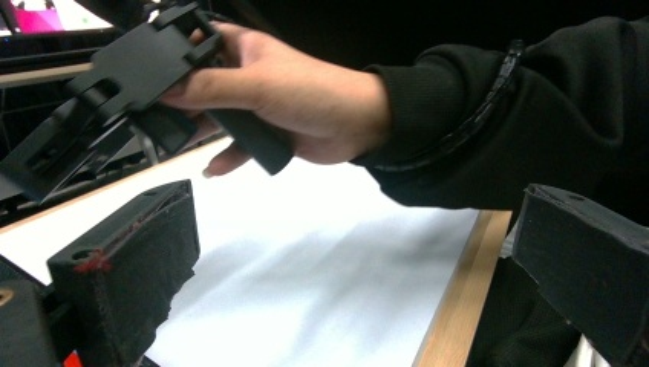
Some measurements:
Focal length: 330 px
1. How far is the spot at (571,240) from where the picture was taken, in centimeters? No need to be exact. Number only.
7
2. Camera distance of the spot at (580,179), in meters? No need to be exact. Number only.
0.25
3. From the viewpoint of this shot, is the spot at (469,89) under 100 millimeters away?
no
